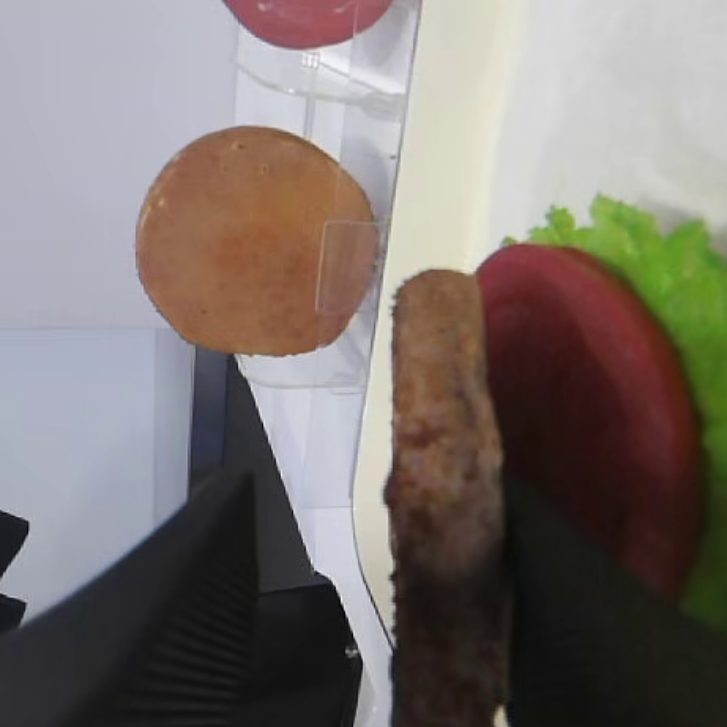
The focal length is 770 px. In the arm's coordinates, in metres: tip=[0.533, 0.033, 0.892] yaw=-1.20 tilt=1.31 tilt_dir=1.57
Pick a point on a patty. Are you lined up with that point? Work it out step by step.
Patty: pixel (447, 522)
Where the gripper would land if lowered vertically: (611, 499)
Gap right in the image: about 0.024 m (measured in the arm's xy plane; from this camera angle, the point appears left of the landing spot)
Gap up in the image: about 0.005 m (measured in the arm's xy plane; from this camera angle, the point appears below the landing spot)
Image right, in the arm's axes = (cos(yaw), sin(yaw)) = (cos(-1.20), sin(-1.20)) = (0.362, -0.932)
Image up, in the arm's axes = (-sin(yaw), cos(yaw)) = (0.932, 0.362)
Move = gap right * image right + gap up * image up = 0.024 * (0.362, -0.932) + 0.005 * (0.932, 0.362) = (0.013, -0.021) m
Goal = tip + move = (0.533, 0.033) + (0.013, -0.021) = (0.546, 0.012) m
Distance to move = sqrt(0.013^2 + (-0.021)^2) = 0.025 m
Lined up (within 0.02 m)? 0.025 >= 0.02, so no
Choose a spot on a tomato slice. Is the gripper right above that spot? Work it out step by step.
Tomato slice: pixel (589, 410)
Where the gripper would land if lowered vertically: (611, 499)
Gap right in the image: about -0.006 m
Gap up in the image: about 0.015 m
Image right, in the arm's axes = (cos(yaw), sin(yaw)) = (cos(-1.20), sin(-1.20)) = (0.362, -0.932)
Image up, in the arm's axes = (-sin(yaw), cos(yaw)) = (0.932, 0.362)
Move = gap right * image right + gap up * image up = -0.006 * (0.362, -0.932) + 0.015 * (0.932, 0.362) = (0.012, 0.011) m
Goal = tip + move = (0.533, 0.033) + (0.012, 0.011) = (0.545, 0.044) m
Distance to move = sqrt(0.012^2 + 0.011^2) = 0.016 m
Lined up (within 0.02 m)? 0.016 < 0.02, so yes
